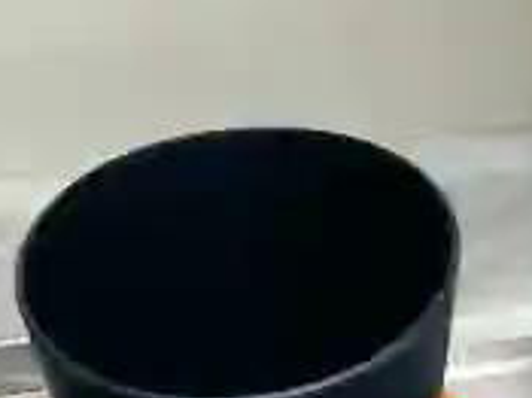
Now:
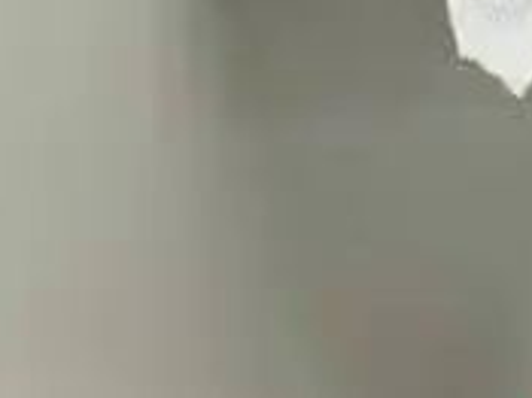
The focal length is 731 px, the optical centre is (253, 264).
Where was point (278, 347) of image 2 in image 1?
out of view
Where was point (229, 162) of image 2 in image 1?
out of view
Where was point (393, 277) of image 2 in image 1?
out of view
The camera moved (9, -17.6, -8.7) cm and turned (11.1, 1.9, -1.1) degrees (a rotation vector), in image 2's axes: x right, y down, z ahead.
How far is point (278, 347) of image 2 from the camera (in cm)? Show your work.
Same point in image 1: out of view, so can't triangulate
Depth ≈ 42.0 cm
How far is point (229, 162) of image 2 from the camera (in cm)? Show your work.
Same point in image 1: out of view, so can't triangulate
Depth ≈ 37.6 cm
